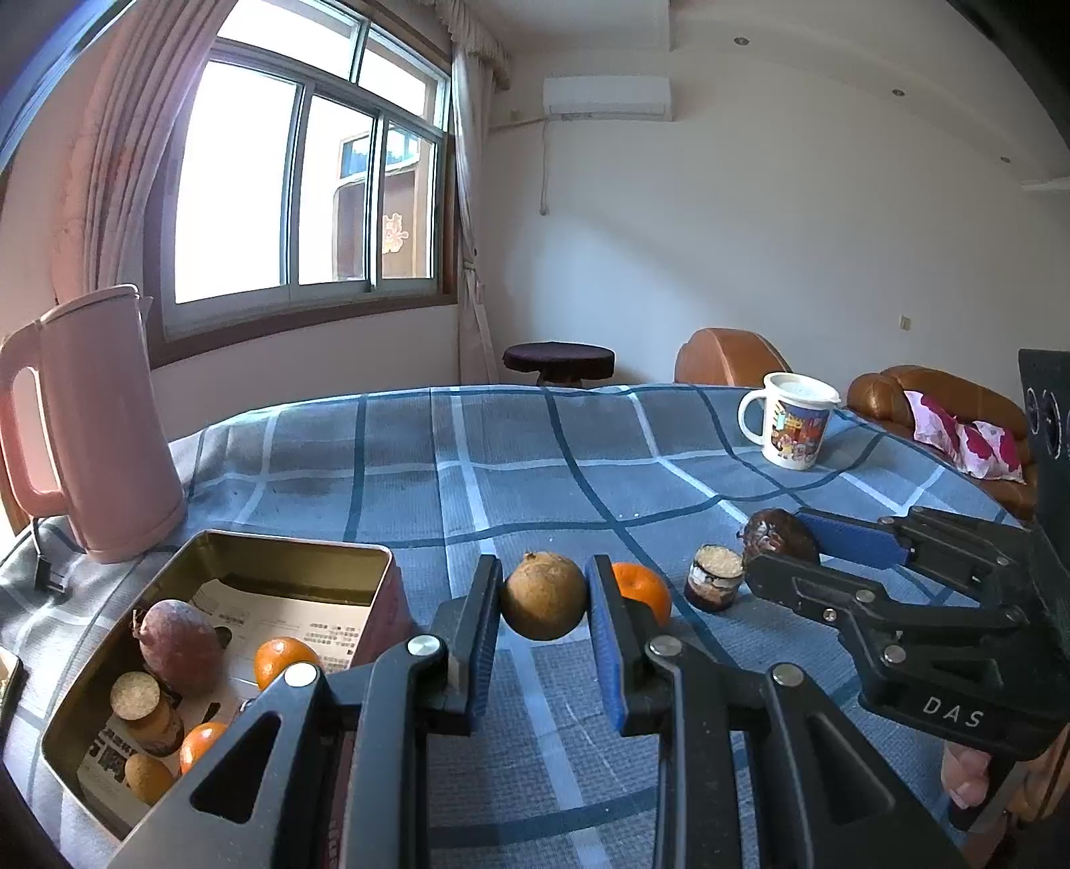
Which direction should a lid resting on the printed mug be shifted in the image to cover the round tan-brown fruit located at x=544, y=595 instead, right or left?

left

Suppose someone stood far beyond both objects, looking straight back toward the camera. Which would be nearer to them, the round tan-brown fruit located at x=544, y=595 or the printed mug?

the printed mug

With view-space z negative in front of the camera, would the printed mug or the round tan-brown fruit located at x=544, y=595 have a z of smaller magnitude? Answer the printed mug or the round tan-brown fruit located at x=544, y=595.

the round tan-brown fruit

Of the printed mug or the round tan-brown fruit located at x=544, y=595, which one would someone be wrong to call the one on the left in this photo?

the printed mug

